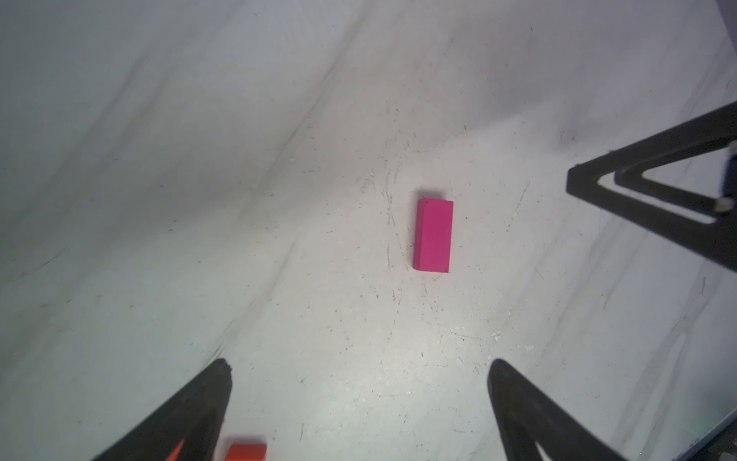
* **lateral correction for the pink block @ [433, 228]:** right
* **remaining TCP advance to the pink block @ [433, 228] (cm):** 14.0
